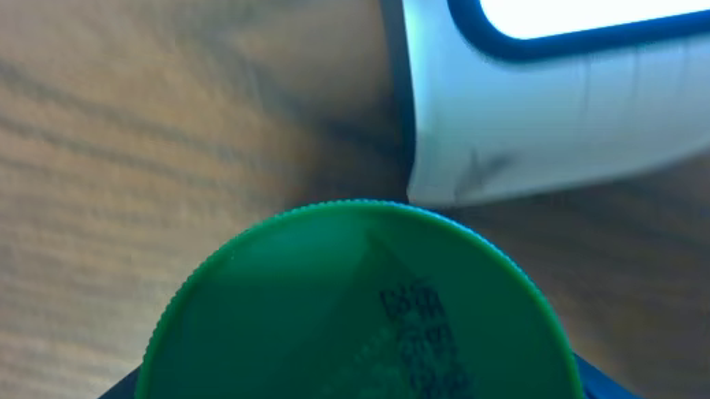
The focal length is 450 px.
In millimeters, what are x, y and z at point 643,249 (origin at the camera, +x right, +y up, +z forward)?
(97, -17, 149)

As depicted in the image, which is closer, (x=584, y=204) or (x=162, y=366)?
(x=162, y=366)

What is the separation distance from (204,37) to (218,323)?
4.53 inches

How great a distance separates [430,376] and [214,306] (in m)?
0.04

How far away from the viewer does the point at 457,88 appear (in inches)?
3.32

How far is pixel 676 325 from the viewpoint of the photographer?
0.15 meters

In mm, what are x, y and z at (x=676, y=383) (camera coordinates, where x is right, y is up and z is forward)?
(107, -61, 146)

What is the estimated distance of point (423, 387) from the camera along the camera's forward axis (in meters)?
0.07

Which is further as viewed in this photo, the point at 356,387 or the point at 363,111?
the point at 363,111

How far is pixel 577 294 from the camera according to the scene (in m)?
0.15

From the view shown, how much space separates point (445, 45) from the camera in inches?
3.20

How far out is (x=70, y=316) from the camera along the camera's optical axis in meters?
0.14

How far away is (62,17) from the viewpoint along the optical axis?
15.1 centimetres

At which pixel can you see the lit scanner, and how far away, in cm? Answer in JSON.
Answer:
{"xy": [556, 103], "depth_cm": 8.8}

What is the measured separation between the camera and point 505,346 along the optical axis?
2.74 inches

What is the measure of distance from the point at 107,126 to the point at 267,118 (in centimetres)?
5.4

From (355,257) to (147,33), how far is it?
0.12m
